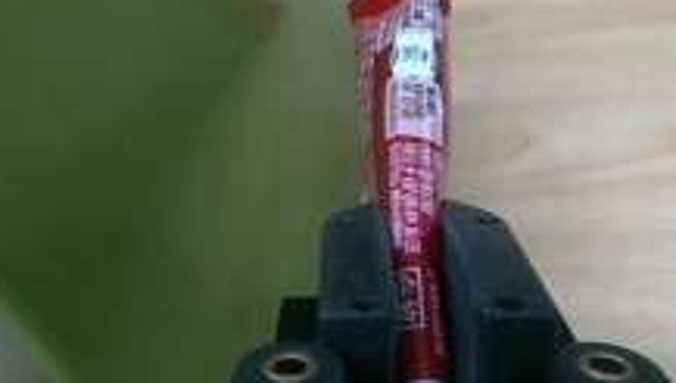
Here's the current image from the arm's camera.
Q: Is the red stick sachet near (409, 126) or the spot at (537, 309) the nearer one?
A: the spot at (537, 309)
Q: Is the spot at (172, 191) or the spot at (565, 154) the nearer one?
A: the spot at (172, 191)
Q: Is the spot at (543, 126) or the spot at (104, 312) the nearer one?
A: the spot at (104, 312)
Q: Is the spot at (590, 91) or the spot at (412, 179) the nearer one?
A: the spot at (412, 179)
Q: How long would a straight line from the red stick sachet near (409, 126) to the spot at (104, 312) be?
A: ~62 millimetres
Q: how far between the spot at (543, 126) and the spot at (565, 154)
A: ~14 millimetres
